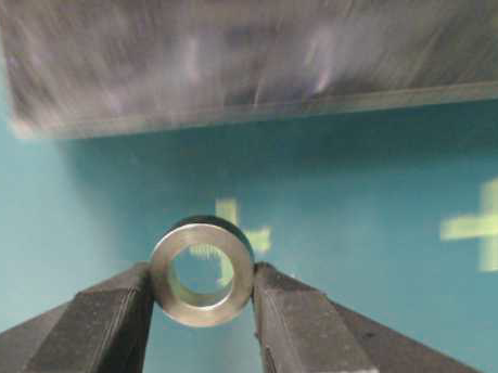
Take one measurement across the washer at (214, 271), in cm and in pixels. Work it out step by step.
Actual size ≈ 2.2 cm
Opposite edges: (150, 271), (253, 271)
Apparent size = 253 - 150 = 103 px
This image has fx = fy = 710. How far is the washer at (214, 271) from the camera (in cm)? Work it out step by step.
Depth = focal length * actual size / apparent size = 710 * 2.2 / 103 = 15.2 cm
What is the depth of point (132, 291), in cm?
13.1
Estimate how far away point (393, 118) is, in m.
0.190
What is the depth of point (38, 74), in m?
0.167
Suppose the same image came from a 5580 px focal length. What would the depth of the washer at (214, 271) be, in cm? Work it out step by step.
Depth = focal length * actual size / apparent size = 5580 * 2.2 / 103 = 119.2 cm
